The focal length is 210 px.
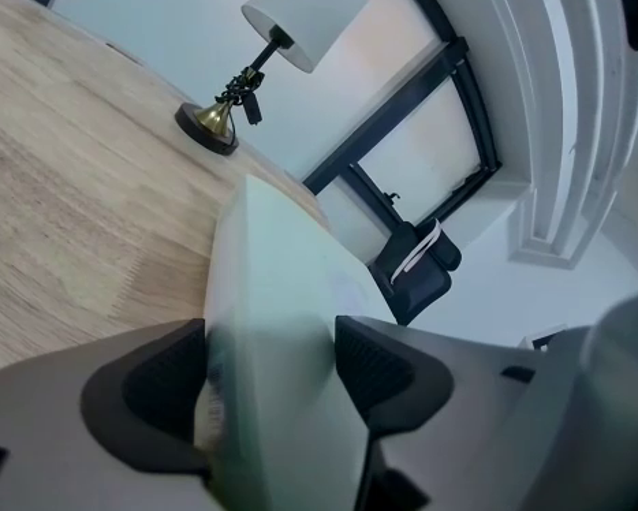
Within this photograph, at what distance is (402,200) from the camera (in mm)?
1211

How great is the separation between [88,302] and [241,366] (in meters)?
0.09

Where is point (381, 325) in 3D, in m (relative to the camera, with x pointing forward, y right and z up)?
(0.082, 0.025, -0.028)

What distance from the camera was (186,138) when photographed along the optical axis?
0.23 metres

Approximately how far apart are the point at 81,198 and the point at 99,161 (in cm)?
5.0

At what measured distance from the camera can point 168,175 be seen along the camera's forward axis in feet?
0.54

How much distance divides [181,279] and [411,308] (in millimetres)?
1256

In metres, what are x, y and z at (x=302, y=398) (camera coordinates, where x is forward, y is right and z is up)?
(0.079, -0.004, -0.059)

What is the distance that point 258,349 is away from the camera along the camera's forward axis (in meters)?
0.07

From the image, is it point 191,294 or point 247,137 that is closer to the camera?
point 191,294

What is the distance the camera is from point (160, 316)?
0.10m

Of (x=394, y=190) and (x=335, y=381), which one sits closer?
(x=335, y=381)

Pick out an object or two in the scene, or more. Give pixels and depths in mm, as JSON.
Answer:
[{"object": "folder", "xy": [280, 323], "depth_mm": 92}]

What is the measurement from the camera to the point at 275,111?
0.70 metres

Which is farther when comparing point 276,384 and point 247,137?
point 247,137

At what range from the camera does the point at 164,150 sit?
17.7 cm

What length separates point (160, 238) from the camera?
0.418 ft

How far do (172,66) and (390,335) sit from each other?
3.214 ft
